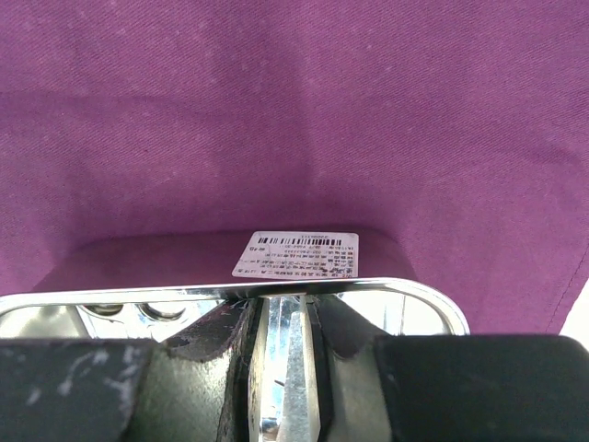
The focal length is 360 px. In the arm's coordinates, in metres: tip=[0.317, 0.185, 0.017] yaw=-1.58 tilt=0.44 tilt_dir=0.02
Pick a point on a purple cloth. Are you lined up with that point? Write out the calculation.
Purple cloth: at (424, 122)
Spot straight below the gripper: (285, 273)
Error right in the picture ≈ 0.046 m
Error up in the picture ≈ 0.061 m
Picture right, in the arm's axes = (cos(yaw), sin(yaw)) = (cos(-1.58), sin(-1.58)) = (-0.009, -1.000)
Picture up, in the arm's axes = (-sin(yaw), cos(yaw)) = (1.000, -0.009)
Move = error right * picture right + error up * picture up = 0.046 * (-0.009, -1.000) + 0.061 * (1.000, -0.009) = (0.061, -0.047) m
Target = tip + move = (0.317, 0.185) + (0.061, -0.047) = (0.378, 0.138) m
Length of the move = sqrt(0.061^2 + (-0.047)^2) = 0.077 m
Lined up (within 0.02 m)? 0.077 >= 0.02, so no
